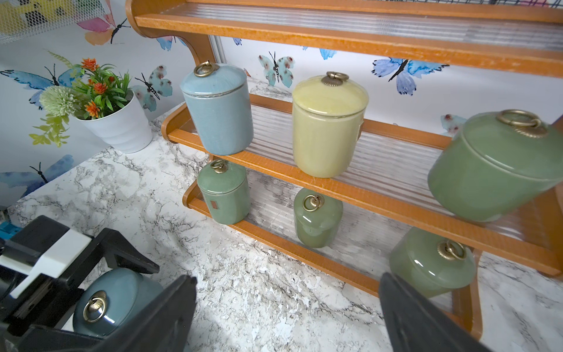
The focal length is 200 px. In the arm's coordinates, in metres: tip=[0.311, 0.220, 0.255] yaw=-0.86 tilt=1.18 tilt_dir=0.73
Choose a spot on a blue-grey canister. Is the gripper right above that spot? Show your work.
Blue-grey canister: pixel (214, 87)
Going straight down, the gripper lands at: (291, 334)
Gap right in the picture: about -0.077 m
Gap up in the picture: about 0.184 m
Picture right, in the arm's axes = (cos(yaw), sin(yaw)) = (cos(-0.86), sin(-0.86)) = (0.652, -0.758)
Picture up, in the arm's axes = (-sin(yaw), cos(yaw)) = (0.758, 0.652)
Move = gap right * picture right + gap up * picture up = -0.077 * (0.652, -0.758) + 0.184 * (0.758, 0.652) = (0.089, 0.178) m
New position = tip + move = (0.311, 0.220) + (0.089, 0.178) = (0.400, 0.398) m
Distance to move = sqrt(0.089^2 + 0.178^2) = 0.199 m
Lined up (within 0.02 m)? 0.199 >= 0.02, so no
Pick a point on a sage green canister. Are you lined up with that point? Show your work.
Sage green canister: pixel (221, 177)
Going straight down, the gripper lands at: (291, 334)
Gap right in the picture: about -0.104 m
Gap up in the picture: about 0.175 m
Picture right, in the arm's axes = (cos(yaw), sin(yaw)) = (cos(-0.86), sin(-0.86)) = (0.652, -0.758)
Picture up, in the arm's axes = (-sin(yaw), cos(yaw)) = (0.758, 0.652)
Move = gap right * picture right + gap up * picture up = -0.104 * (0.652, -0.758) + 0.175 * (0.758, 0.652) = (0.065, 0.193) m
New position = tip + move = (0.311, 0.220) + (0.065, 0.193) = (0.376, 0.413) m
Distance to move = sqrt(0.065^2 + 0.193^2) = 0.204 m
Lined up (within 0.02 m)? 0.204 >= 0.02, so no
